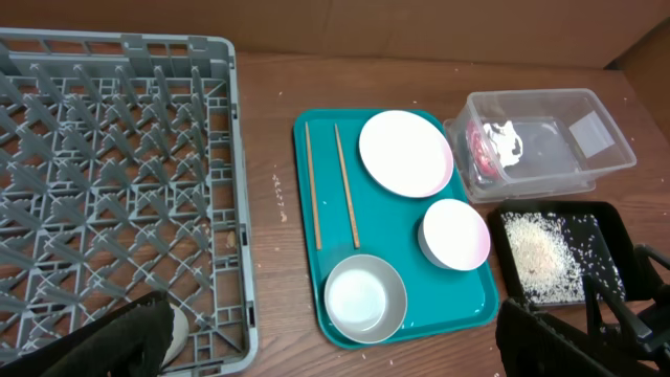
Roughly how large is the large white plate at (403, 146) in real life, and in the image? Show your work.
Actual size ≈ 18.5 cm
Edges: (361, 131), (450, 176)
Size in pixels = √((450 − 361)² + (176 − 131)²) = 100 px
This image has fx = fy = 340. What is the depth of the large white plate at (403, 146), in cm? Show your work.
Depth = focal length × actual size ÷ size in pixels = 340 × 18.5 ÷ 100 = 62.9 cm
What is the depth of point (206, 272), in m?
0.48
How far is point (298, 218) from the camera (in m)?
0.55
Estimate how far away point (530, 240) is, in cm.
62.8
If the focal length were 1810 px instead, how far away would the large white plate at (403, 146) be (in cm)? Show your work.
Depth = focal length × actual size ÷ size in pixels = 1810 × 18.5 ÷ 100 = 334.9 cm
